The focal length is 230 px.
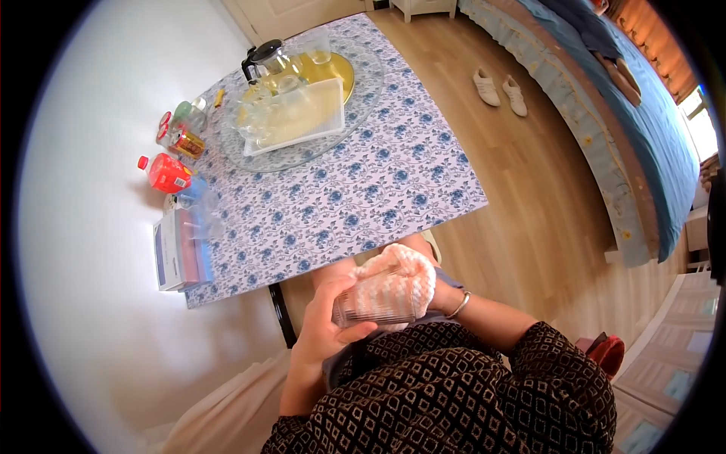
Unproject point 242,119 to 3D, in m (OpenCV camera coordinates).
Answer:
(-0.285, -0.235, 0.405)

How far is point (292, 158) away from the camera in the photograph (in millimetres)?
486

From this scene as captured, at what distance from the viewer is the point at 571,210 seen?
0.947 m

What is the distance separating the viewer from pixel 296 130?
0.477 meters

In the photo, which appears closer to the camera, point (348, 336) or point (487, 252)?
point (348, 336)

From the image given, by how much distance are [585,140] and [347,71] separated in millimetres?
1319

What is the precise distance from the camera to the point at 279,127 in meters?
0.478

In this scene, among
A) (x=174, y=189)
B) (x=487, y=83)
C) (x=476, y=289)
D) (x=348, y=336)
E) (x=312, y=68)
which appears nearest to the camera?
(x=348, y=336)

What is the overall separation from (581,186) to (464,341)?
4.425ft

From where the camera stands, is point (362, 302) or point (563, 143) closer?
point (362, 302)

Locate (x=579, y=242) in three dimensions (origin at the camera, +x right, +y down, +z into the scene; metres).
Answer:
(1.164, 0.083, 0.922)

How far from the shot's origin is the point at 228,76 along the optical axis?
0.609 m

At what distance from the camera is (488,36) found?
1.163 m

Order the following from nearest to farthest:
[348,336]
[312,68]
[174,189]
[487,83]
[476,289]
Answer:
[348,336] → [174,189] → [312,68] → [476,289] → [487,83]

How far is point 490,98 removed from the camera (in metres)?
1.005

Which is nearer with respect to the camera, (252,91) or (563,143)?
(252,91)

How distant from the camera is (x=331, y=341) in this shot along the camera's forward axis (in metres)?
0.252

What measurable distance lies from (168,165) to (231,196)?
191 mm

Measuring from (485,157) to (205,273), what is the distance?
3.982 ft

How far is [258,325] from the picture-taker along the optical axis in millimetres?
773

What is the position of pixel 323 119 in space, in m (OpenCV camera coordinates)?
(-0.112, -0.240, 0.467)

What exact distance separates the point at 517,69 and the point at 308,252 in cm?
174.7

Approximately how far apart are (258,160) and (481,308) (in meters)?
0.556
